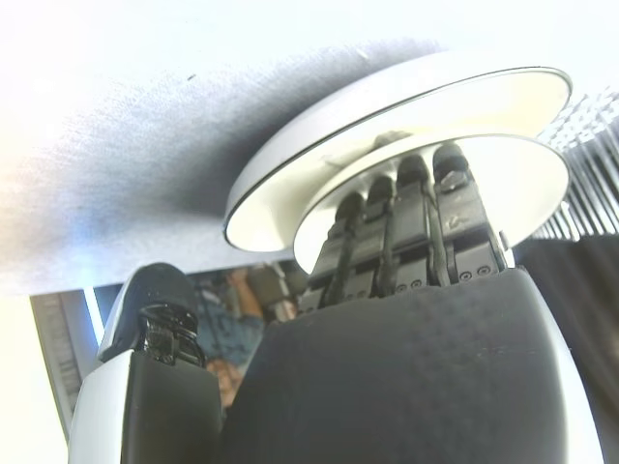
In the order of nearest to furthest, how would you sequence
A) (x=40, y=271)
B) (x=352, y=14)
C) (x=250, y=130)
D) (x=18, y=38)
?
(x=18, y=38) < (x=352, y=14) < (x=250, y=130) < (x=40, y=271)

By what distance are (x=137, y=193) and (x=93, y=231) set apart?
4.2 centimetres

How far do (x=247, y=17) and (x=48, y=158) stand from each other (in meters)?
0.079

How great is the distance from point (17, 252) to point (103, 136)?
0.102m

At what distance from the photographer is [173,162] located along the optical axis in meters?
0.131

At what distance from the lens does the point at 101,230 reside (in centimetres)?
16.4

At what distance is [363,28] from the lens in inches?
3.91

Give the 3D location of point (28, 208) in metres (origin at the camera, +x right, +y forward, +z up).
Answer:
(-0.119, 0.123, 0.015)

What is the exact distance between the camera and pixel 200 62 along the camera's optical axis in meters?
0.090

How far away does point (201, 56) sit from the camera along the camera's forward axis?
0.289 feet

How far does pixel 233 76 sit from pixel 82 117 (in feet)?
0.150

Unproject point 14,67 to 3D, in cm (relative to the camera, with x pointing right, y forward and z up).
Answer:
(-7.3, 7.0, 4.1)

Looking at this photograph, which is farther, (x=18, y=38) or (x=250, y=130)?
(x=250, y=130)

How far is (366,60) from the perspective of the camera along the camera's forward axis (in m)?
0.114

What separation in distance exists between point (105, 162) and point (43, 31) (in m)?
0.056

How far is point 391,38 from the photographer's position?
0.108 m

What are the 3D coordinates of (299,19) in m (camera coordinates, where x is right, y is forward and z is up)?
(-0.009, 0.088, 0.063)

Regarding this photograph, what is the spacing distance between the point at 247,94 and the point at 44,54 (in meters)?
0.054

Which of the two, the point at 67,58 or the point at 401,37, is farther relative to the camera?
the point at 401,37

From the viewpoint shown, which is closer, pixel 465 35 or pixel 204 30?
pixel 204 30

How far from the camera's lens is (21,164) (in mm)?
100

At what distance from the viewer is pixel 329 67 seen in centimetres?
11.0

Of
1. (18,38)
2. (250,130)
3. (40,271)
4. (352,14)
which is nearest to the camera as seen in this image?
(18,38)
